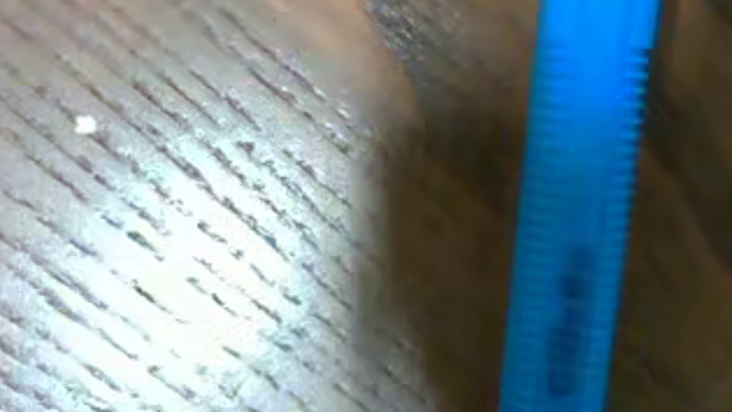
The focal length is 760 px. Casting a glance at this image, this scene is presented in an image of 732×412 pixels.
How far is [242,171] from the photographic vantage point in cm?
8.7

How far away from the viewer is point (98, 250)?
3.62 inches

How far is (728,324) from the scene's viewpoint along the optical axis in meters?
0.083

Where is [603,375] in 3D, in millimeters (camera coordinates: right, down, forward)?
(26, 19, 79)

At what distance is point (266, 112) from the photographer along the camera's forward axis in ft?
0.279

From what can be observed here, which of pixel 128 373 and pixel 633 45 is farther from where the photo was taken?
pixel 128 373

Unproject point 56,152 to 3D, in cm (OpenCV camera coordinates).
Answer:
(-3.3, -0.5, 9.0)

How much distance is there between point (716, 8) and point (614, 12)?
13mm

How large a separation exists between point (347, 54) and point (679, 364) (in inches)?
2.05

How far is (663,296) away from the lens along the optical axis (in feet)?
0.272

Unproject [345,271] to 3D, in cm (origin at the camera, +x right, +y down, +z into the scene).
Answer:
(-0.2, 0.8, 8.8)

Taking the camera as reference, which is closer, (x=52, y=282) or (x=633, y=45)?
(x=633, y=45)

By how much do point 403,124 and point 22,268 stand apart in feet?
0.154

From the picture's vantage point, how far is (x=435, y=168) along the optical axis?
0.275 ft

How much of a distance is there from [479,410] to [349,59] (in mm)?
44

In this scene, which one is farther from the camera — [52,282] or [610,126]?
[52,282]

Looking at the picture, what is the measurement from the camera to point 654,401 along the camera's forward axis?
86 millimetres

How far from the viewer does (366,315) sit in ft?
0.292

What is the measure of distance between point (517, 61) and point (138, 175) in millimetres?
43

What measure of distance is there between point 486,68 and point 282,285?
3.4 cm

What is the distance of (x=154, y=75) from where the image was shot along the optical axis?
8.6 cm
